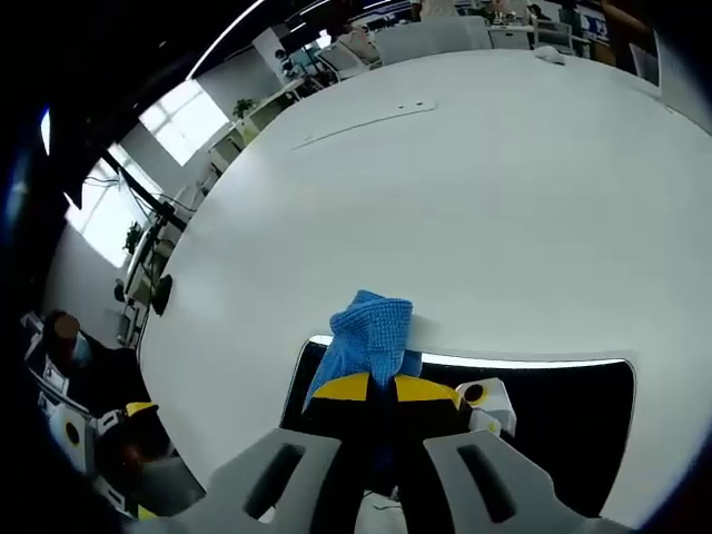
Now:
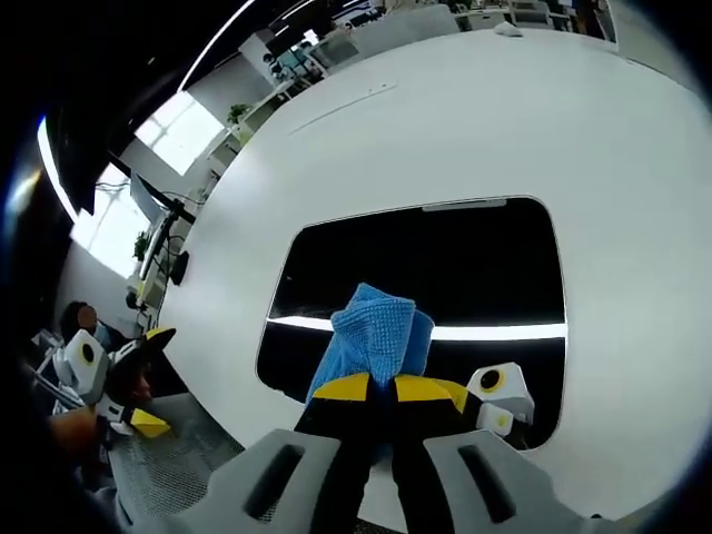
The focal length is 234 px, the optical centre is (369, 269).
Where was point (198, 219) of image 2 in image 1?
[188, 228]
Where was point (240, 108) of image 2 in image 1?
[247, 103]
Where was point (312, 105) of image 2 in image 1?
[323, 116]
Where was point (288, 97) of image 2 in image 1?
[297, 97]
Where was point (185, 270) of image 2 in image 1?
[168, 297]
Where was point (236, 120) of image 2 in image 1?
[241, 115]
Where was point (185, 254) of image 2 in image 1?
[168, 278]
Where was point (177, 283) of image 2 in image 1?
[159, 312]
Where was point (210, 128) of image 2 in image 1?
[214, 121]
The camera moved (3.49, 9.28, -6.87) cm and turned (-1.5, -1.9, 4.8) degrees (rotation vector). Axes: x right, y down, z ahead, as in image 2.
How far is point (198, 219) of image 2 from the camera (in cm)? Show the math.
In image 1: (188, 228)
Lens distortion: too large to triangulate
Estimated depth ≈ 63.0 cm
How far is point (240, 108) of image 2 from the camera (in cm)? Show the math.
In image 1: (247, 103)
Lens distortion: too large to triangulate
Estimated depth ≈ 297.4 cm
